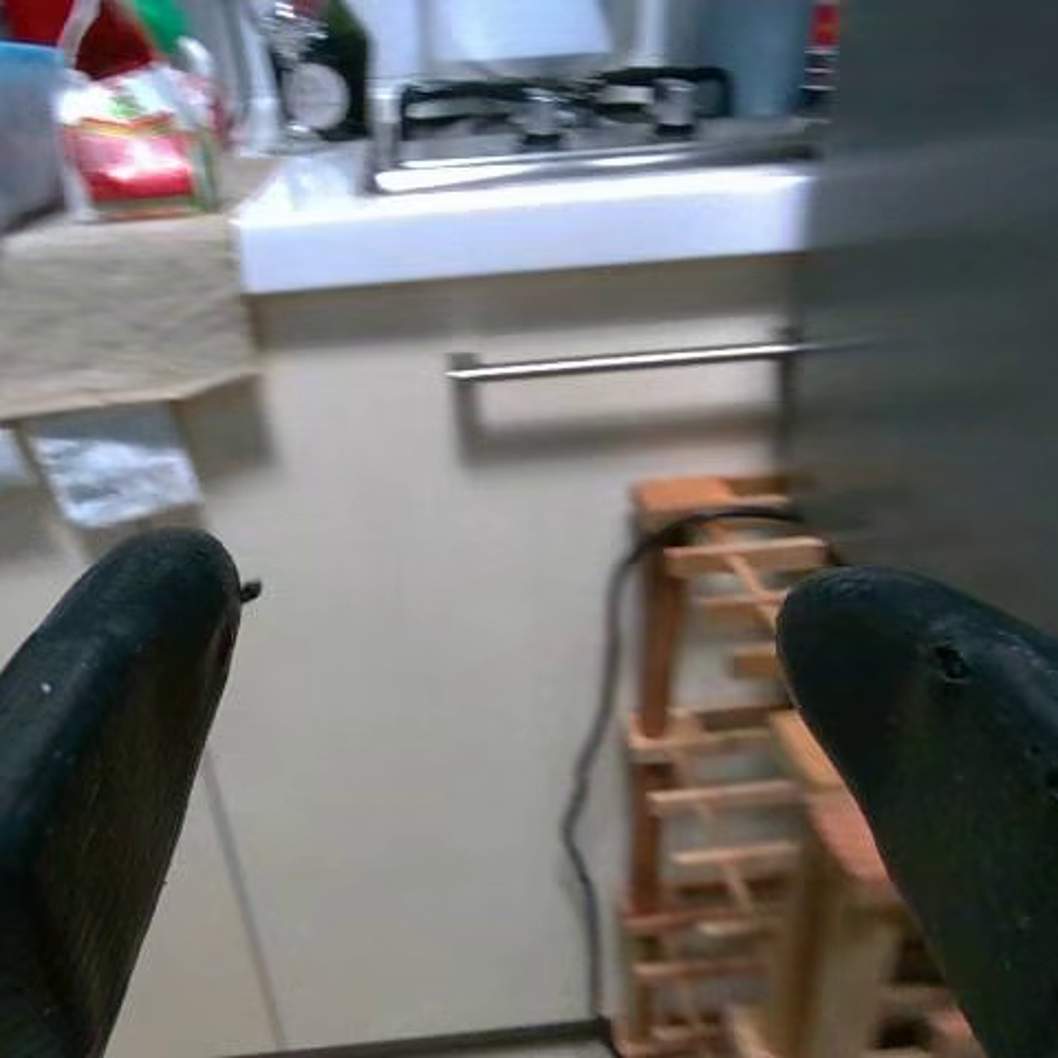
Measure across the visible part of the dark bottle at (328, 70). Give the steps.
Real size: about 8.0 cm
Edges: (276, 70), (366, 70)
Size in pixels = 366 - 276 = 90 px
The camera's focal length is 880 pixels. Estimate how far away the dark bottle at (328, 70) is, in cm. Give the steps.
Distance from the camera = focal length * real size / size in pixels = 880 * 8.0 / 90 = 78.2 cm
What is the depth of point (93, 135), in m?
0.401
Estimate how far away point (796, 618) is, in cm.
9.8
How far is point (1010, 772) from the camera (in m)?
0.066
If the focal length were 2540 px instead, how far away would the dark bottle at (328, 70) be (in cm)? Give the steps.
Distance from the camera = focal length * real size / size in pixels = 2540 * 8.0 / 90 = 225.8 cm
